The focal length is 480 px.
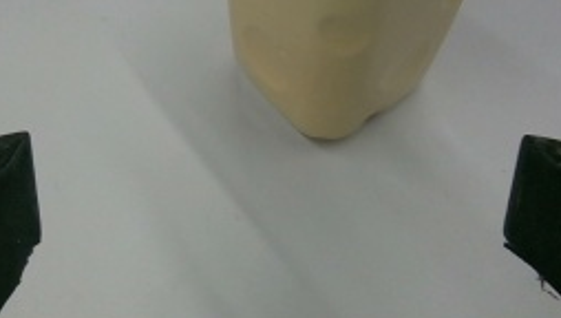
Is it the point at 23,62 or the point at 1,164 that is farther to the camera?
the point at 23,62

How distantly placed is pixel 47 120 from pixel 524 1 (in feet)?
0.92

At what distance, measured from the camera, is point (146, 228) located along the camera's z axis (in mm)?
219

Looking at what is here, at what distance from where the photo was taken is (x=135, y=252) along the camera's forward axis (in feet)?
0.70

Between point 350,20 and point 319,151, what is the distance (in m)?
0.09

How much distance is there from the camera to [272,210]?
22.6 cm

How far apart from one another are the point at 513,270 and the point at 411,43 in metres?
0.10

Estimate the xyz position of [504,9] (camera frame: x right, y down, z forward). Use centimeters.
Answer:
(12.9, -8.7, 28.6)

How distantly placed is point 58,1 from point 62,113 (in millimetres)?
88

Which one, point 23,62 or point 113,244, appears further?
point 23,62

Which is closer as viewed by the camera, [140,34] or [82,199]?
[82,199]

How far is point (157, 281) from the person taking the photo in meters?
0.21

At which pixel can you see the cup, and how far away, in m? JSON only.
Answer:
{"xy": [336, 29], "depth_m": 0.165}

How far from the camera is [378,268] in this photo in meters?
0.21

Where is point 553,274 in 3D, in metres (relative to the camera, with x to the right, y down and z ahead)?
(0.045, 0.019, 0.087)

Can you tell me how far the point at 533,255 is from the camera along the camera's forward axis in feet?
0.29

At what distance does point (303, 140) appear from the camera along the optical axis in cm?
24.3

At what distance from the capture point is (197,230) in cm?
22.0
